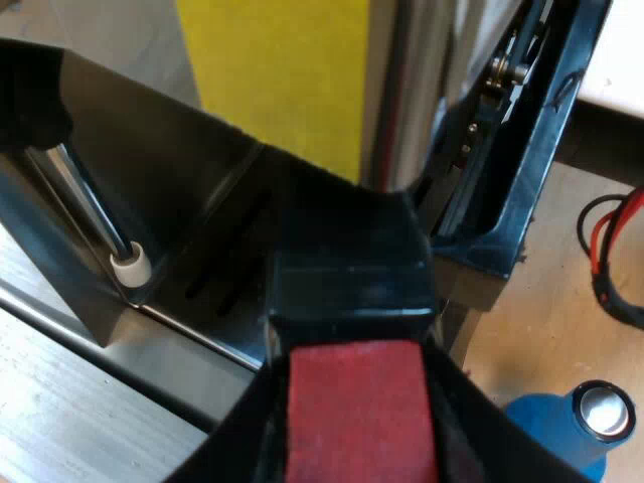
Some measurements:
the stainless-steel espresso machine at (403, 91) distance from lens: 0.069 m
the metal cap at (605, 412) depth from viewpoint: 0.226 m
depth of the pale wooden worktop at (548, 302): 0.326 m
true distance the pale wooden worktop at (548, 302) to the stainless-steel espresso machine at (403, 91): 0.282 m
